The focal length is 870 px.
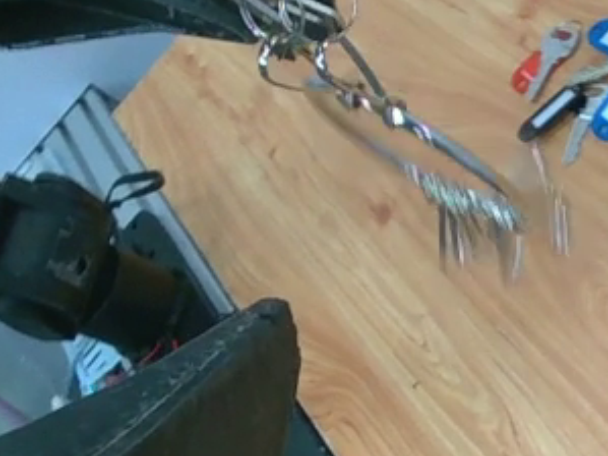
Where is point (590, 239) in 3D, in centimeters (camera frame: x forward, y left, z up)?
(44.6, -15.2, -0.6)

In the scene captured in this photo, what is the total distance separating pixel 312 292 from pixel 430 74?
6.46 inches

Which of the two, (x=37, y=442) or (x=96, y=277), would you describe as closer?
(x=37, y=442)

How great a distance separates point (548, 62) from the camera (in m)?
0.512

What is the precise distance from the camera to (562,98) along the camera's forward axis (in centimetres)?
48.9

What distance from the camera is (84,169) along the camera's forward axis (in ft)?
2.695

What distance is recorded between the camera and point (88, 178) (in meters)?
0.809

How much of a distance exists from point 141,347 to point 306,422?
14.7 cm

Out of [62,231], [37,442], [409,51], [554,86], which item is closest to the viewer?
[37,442]

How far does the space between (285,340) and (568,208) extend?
0.350m

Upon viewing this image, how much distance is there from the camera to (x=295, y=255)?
59.6 centimetres

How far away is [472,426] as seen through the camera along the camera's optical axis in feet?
1.475

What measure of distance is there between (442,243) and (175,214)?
25.9 cm

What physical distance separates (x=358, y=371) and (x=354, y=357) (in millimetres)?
10

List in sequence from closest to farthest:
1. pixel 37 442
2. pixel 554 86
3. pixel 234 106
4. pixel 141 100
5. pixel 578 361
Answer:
pixel 37 442 → pixel 578 361 → pixel 554 86 → pixel 234 106 → pixel 141 100

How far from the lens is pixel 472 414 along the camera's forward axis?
45.3cm

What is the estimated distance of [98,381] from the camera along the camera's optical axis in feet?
2.214

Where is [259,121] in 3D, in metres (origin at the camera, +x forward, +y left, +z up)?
(0.685, 0.030, 0.081)

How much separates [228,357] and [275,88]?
58.2 cm

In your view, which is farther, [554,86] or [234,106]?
[234,106]

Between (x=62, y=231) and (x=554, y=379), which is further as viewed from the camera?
(x=62, y=231)

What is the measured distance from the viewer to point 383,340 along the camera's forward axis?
51.5 centimetres

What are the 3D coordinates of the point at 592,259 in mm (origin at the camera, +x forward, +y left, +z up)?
(440, -151, -17)
